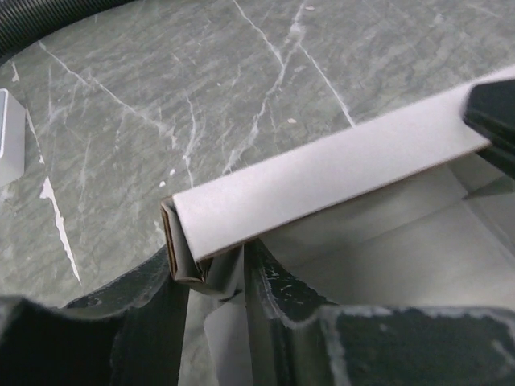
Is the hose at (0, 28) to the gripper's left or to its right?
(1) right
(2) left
(2) left
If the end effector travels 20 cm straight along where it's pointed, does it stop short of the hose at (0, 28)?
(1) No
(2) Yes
(2) Yes
